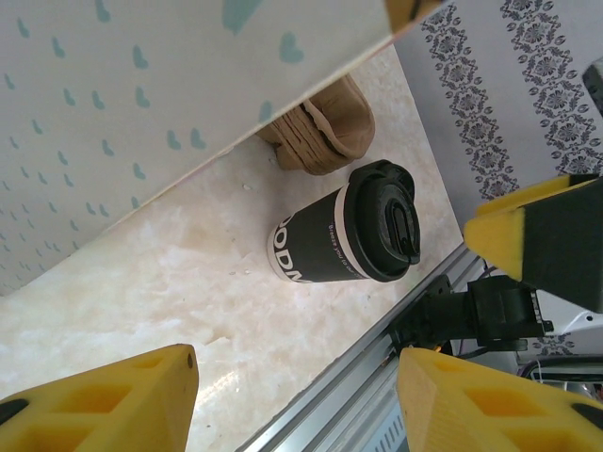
Measured from the camera, the farther of the point at (x=512, y=217) and the point at (x=425, y=46) is the point at (x=425, y=46).
Judging by eye, the point at (x=246, y=414) is 29.4 centimetres from the camera.
In camera coordinates, the point at (x=410, y=314) has a depth of 49.0 centimetres.
